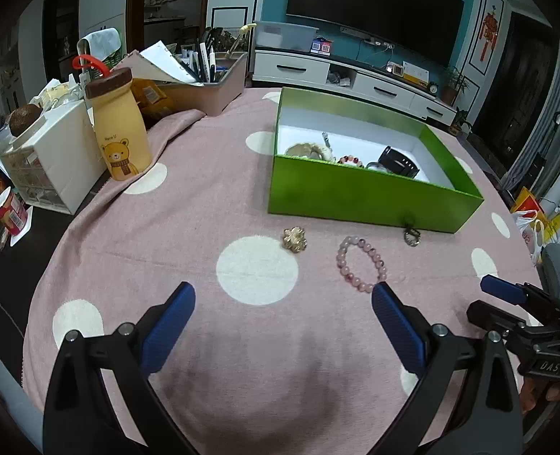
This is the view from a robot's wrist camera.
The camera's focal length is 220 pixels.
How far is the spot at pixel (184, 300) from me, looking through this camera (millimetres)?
~99 mm
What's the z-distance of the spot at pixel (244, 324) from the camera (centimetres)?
~16.2 cm
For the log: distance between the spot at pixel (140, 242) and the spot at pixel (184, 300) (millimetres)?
~132 mm
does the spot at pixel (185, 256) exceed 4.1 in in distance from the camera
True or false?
True
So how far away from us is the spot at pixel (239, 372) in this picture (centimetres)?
~13.8 cm
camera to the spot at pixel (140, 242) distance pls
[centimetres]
~19.1 cm
